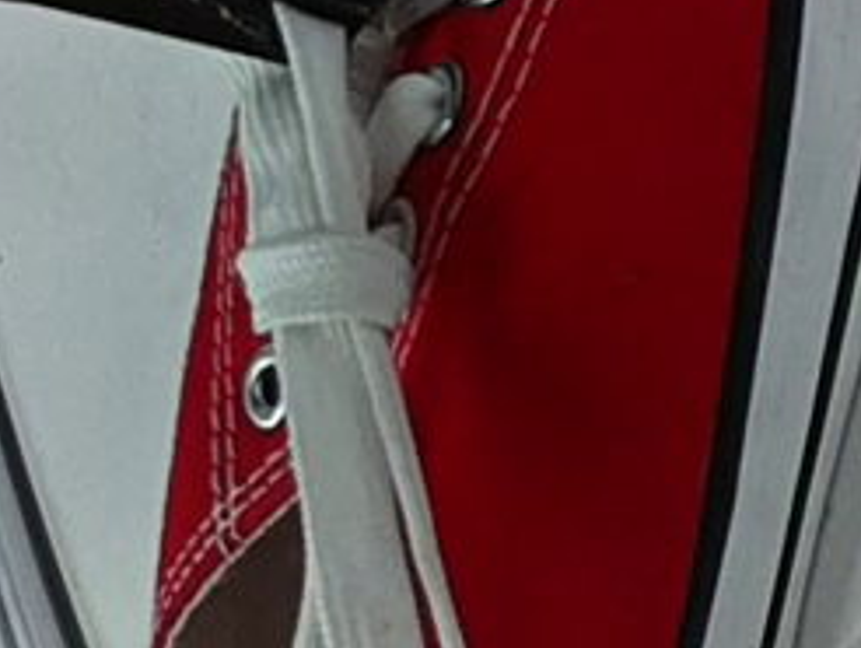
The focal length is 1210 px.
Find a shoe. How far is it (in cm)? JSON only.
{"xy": [547, 239], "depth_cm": 11.8}
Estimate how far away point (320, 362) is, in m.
0.110
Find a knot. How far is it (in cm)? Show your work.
Position in the image: (309, 278)
Edges: (247, 286), (411, 281)
Size in pixels = sqrt((411 - 247)^2 + (286 - 281)^2) = 164 px
True size ≈ 1.6 cm
Depth = focal length * true size / size in pixels = 1210 * 1.6 / 164 = 11.8 cm
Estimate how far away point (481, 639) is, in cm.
11.5
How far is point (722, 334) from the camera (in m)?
0.120
